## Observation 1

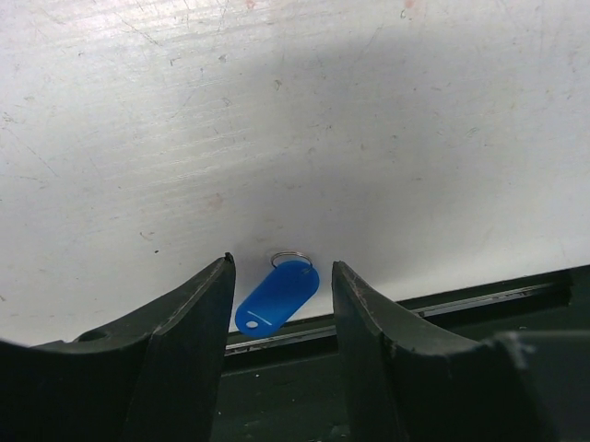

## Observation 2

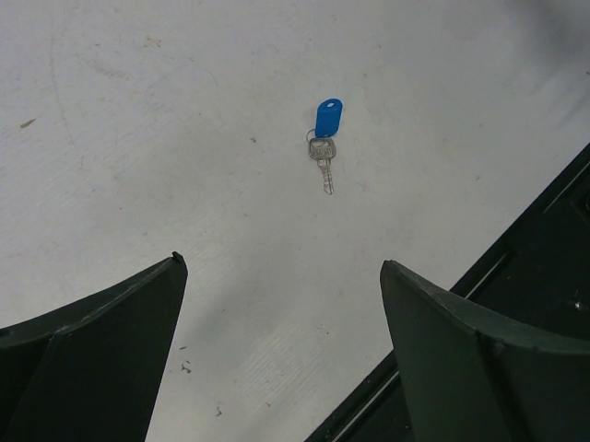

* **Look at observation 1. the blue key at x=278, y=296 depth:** 167 millimetres
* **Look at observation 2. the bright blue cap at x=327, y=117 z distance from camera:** 307 millimetres
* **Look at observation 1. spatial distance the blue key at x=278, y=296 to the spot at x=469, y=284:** 94 millimetres
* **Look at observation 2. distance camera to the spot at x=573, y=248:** 364 millimetres
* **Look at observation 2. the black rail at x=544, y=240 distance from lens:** 361 millimetres
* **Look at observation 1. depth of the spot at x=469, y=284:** 176 millimetres
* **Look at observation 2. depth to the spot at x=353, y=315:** 316 millimetres
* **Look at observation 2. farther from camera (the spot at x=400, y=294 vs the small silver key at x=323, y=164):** the small silver key at x=323, y=164
